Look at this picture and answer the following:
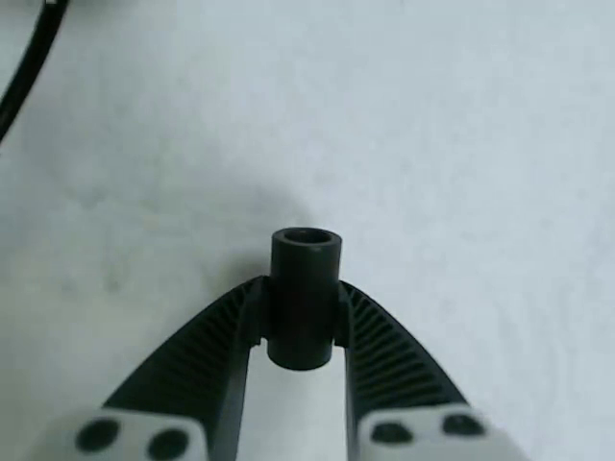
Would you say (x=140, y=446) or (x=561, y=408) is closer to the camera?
(x=140, y=446)

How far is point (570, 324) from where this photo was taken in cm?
14.5

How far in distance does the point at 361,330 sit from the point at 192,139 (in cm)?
8.4

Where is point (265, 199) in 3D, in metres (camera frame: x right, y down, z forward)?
(-0.017, -0.011, 0.144)

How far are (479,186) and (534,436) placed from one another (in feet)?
0.285

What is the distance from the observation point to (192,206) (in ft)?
0.473

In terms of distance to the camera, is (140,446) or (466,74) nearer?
(140,446)

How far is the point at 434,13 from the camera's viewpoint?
14.2 cm

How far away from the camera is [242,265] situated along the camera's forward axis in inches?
5.72

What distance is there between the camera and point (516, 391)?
0.147 meters

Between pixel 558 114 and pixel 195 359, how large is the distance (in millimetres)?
135

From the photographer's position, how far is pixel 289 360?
0.125 metres

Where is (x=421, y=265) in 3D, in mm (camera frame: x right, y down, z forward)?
(35, 12, 145)

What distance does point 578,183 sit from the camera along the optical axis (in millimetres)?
144

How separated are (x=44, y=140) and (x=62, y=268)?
43mm

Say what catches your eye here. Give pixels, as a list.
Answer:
- black cable [21,73]

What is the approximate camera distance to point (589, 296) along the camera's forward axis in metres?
0.145

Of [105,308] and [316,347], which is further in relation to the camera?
[105,308]
